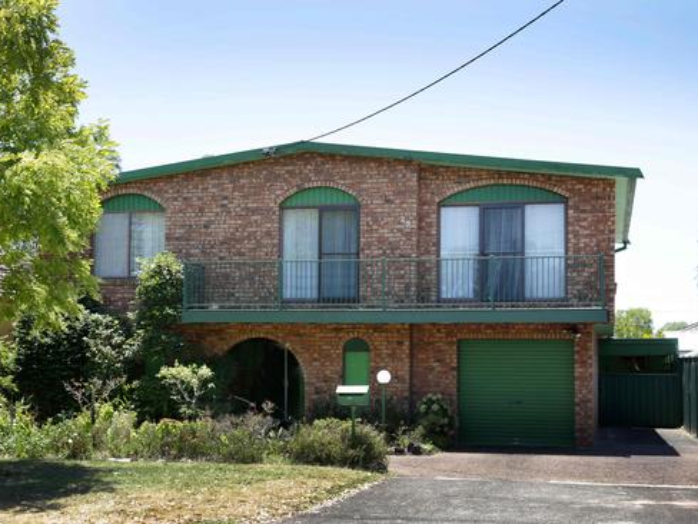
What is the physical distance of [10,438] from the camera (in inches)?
640

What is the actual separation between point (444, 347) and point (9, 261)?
992cm

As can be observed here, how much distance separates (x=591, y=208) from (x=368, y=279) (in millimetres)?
4867

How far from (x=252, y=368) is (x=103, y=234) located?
474 centimetres

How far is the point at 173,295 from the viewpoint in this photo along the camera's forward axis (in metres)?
20.9

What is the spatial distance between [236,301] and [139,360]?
242cm

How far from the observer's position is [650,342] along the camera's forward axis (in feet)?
92.4

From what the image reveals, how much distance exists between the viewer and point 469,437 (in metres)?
20.5

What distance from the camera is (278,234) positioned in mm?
21594

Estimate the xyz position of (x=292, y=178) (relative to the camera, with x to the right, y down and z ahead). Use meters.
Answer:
(-1.25, -1.85, 21.61)

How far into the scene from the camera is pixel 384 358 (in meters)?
20.6

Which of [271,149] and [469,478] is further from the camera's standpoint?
[271,149]

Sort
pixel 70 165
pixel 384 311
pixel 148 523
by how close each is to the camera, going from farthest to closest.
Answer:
pixel 384 311, pixel 70 165, pixel 148 523

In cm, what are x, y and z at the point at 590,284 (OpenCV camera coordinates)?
(487, 45, 1972)

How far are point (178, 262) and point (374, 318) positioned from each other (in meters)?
4.83

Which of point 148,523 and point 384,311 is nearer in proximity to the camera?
point 148,523

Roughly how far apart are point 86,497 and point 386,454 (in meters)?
5.58

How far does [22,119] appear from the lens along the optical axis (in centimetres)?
1346

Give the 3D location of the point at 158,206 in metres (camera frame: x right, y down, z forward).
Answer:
(-4.40, -1.27, 22.45)

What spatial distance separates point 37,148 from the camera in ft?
43.6

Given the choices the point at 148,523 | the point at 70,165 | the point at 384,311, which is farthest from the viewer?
the point at 384,311

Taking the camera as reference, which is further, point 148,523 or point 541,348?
point 541,348

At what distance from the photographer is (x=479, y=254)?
67.3ft
